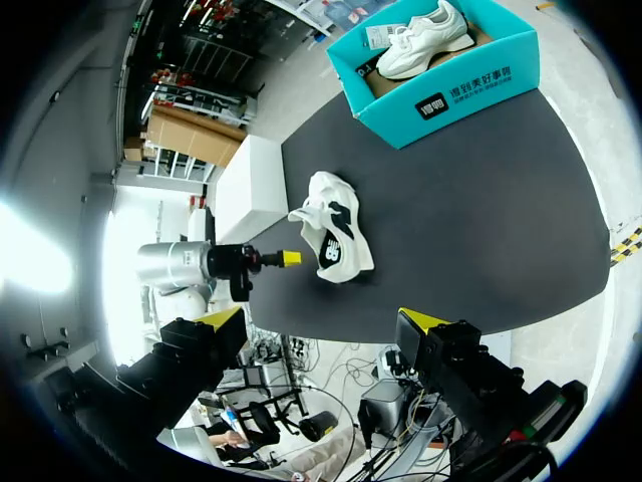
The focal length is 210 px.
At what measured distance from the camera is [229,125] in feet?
9.725

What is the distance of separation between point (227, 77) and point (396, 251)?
481.4 cm

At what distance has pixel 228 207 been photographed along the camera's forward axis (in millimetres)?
755

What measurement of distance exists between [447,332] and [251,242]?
90.5cm

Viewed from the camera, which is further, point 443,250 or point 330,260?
point 330,260

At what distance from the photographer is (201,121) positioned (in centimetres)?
254.7

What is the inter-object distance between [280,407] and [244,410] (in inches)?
31.67

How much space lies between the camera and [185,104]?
2.255 meters

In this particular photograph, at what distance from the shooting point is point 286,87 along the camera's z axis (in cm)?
234.8

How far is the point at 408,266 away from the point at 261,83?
159.62 inches

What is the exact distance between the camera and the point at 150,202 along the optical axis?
350.7 cm

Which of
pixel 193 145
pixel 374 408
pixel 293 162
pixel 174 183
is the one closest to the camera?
pixel 293 162

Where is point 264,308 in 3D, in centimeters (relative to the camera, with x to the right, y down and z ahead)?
(-23.4, 28.9, 80.0)

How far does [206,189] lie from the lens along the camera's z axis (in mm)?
4582

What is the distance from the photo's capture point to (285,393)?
5.488 feet

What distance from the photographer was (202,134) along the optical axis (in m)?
2.649

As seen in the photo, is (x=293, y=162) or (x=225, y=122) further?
(x=225, y=122)

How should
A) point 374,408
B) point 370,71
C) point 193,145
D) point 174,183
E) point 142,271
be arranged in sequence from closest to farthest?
point 142,271, point 370,71, point 374,408, point 193,145, point 174,183

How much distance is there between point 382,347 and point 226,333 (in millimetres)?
1281

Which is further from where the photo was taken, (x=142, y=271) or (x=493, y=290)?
(x=142, y=271)

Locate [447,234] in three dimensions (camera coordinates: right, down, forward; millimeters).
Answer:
(232, -5, 345)

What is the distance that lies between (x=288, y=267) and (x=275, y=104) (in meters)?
2.705

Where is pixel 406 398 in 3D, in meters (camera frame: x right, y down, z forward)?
(0.457, 0.872, 0.835)
